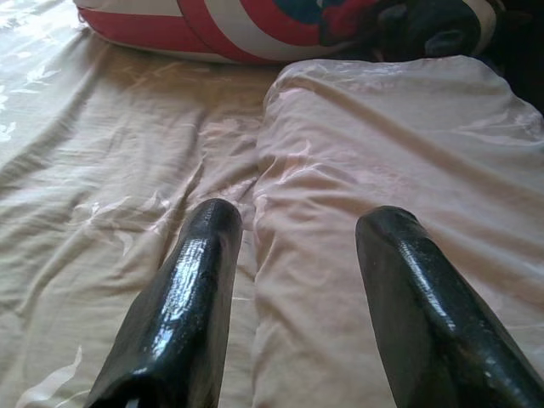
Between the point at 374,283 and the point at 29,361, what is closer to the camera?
the point at 374,283

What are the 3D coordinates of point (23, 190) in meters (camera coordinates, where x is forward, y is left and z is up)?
(0.462, 0.348, 0.019)

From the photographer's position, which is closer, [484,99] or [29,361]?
[29,361]

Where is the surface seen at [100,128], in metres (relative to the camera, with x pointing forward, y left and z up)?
(0.566, 0.295, 0.127)

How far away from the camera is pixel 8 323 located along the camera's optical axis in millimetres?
358

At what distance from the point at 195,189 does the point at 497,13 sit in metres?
0.635

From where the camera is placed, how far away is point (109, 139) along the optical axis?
552 mm

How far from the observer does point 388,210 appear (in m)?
0.097

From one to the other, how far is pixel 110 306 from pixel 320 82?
1.353ft

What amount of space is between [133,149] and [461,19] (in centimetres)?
59.4

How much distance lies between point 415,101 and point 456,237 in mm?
246

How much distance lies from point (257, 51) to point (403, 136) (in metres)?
0.374

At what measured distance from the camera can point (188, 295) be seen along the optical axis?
0.196ft

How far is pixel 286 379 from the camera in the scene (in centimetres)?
26.7

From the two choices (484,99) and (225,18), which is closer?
(484,99)

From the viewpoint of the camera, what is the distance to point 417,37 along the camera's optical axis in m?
0.590

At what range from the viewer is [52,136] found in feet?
1.767

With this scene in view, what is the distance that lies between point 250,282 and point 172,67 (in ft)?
1.679

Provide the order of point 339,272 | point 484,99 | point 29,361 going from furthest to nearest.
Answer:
point 484,99, point 29,361, point 339,272

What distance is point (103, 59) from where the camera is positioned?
69.6cm

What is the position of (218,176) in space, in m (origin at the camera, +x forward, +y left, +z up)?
(0.524, 0.089, 0.043)

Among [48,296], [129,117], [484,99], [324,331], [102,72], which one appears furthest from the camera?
[102,72]

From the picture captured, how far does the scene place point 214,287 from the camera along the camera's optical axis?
0.064 metres
